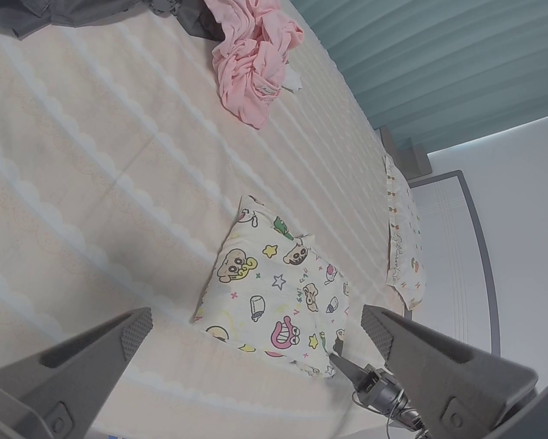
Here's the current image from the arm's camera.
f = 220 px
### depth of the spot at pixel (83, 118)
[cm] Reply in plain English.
Relative to the camera, the spot at pixel (83, 118) sits at a depth of 17.3 centimetres.

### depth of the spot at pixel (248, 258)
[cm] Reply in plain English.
Relative to the camera, the spot at pixel (248, 258) sits at a depth of 27.4 centimetres.

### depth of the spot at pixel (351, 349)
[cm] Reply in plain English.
Relative to the camera, the spot at pixel (351, 349) sits at a depth of 51.9 centimetres.

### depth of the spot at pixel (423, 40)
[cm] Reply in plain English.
Relative to the camera, the spot at pixel (423, 40) sits at a depth of 96.5 centimetres.

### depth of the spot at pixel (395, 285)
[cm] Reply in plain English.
Relative to the camera, the spot at pixel (395, 285) sits at a depth of 81.0 centimetres.

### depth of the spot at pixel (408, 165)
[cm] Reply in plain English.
Relative to the camera, the spot at pixel (408, 165) sits at a depth of 155.6 centimetres.

